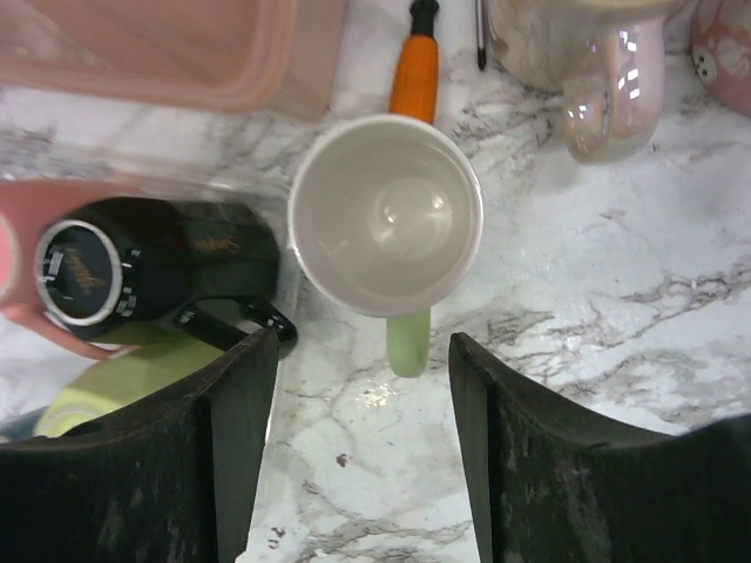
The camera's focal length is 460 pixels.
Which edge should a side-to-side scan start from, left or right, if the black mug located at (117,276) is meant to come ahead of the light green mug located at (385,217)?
Left
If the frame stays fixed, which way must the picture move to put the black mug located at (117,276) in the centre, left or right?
Right
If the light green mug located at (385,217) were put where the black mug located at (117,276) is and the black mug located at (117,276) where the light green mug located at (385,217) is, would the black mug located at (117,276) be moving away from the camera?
Yes
